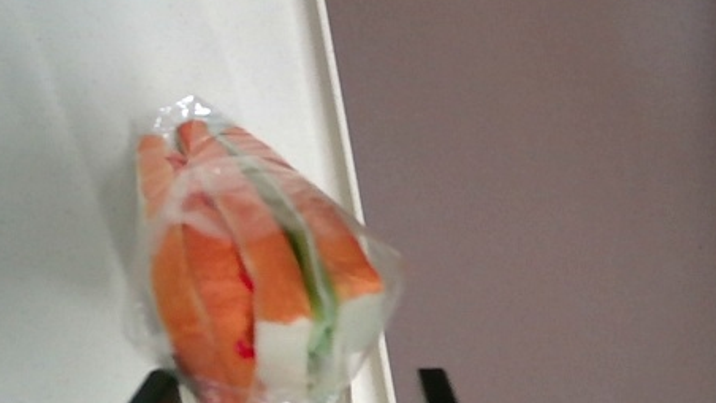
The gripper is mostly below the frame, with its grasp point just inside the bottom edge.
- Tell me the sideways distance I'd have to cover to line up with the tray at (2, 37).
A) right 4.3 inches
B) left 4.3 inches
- B)
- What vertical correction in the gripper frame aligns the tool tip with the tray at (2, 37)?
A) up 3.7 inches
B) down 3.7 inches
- A)
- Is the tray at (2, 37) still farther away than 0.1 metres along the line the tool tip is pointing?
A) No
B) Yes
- A)
